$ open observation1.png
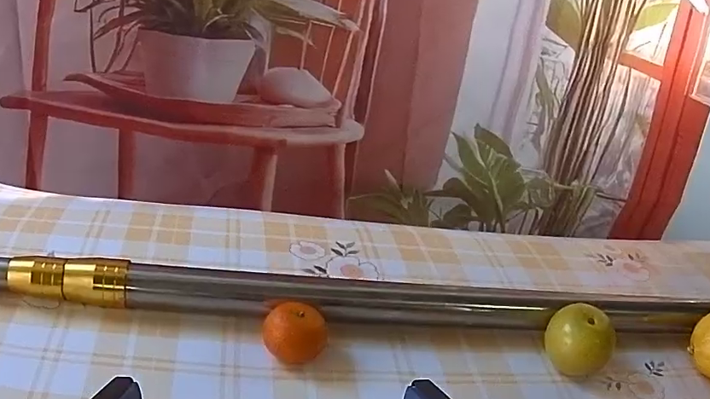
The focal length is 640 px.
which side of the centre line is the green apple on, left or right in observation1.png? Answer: right
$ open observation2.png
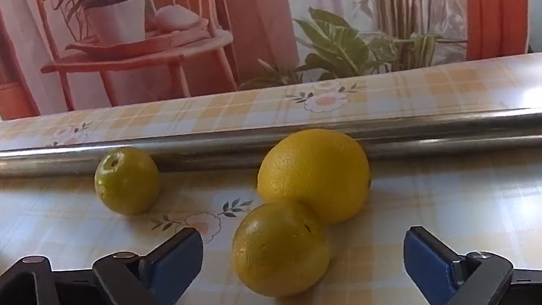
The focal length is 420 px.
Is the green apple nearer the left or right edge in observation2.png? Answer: left
